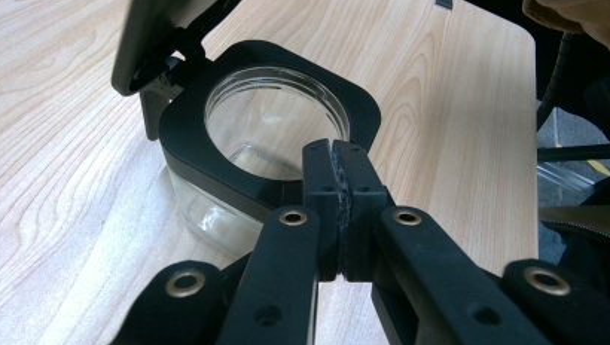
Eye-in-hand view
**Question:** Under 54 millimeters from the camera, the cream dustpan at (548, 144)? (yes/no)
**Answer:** No cream dustpan in view, so I can't say.

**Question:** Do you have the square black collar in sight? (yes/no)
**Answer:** Yes

